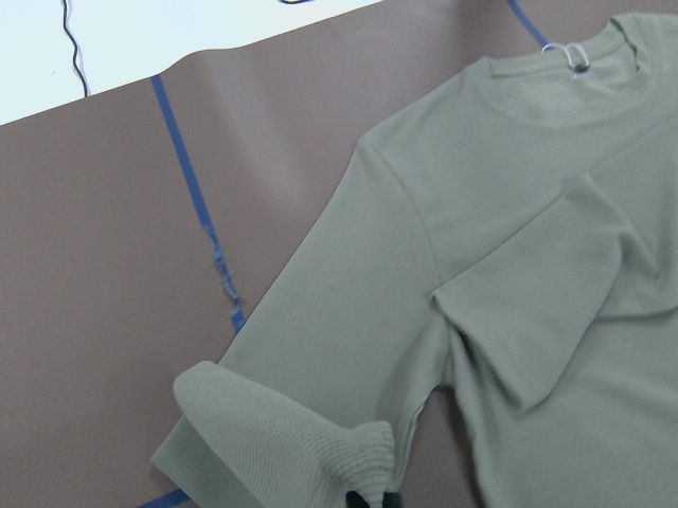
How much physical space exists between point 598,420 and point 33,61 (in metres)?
0.798

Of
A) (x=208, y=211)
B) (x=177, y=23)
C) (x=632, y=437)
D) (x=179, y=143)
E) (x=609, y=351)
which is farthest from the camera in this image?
(x=177, y=23)

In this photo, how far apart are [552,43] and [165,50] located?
0.502 metres

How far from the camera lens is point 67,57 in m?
0.685

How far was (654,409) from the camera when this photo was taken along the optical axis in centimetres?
36.5

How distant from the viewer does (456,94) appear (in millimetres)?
505

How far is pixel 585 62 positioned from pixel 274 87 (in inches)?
12.97

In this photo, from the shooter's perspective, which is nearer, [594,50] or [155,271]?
[155,271]

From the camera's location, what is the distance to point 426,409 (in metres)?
0.372

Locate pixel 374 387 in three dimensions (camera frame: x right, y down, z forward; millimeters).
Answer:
(27, 101, 379)

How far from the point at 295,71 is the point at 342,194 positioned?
16.3cm

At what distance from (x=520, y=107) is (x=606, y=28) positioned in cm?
16.0

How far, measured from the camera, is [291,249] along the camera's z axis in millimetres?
433

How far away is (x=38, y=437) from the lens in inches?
14.51

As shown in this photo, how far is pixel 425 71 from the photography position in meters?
0.520

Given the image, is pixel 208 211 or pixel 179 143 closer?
pixel 208 211

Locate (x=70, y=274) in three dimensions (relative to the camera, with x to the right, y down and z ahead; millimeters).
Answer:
(-233, 15, 426)

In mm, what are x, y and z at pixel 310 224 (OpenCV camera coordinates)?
(-26, -29, 443)

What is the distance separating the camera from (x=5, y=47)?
69.6cm

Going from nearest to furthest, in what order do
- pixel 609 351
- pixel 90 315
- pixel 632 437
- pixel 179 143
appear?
pixel 632 437, pixel 609 351, pixel 90 315, pixel 179 143

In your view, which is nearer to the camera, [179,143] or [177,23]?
[179,143]

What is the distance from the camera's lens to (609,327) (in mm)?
391

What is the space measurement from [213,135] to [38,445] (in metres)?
0.305
